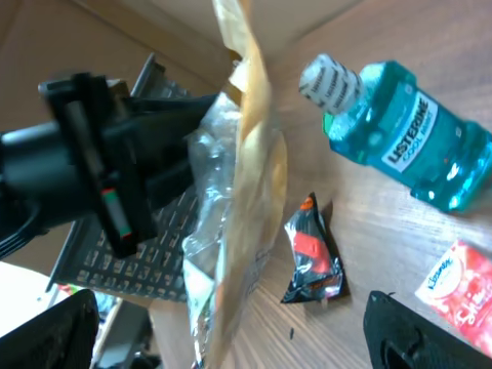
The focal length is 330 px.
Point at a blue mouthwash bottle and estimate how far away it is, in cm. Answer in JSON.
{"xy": [410, 133], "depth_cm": 24.5}
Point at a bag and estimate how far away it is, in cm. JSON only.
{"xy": [240, 195], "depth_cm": 13.5}
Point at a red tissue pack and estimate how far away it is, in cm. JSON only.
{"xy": [470, 292], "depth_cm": 21.9}
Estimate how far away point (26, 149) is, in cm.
15.8
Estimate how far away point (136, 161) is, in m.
0.165
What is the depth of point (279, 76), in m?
0.806
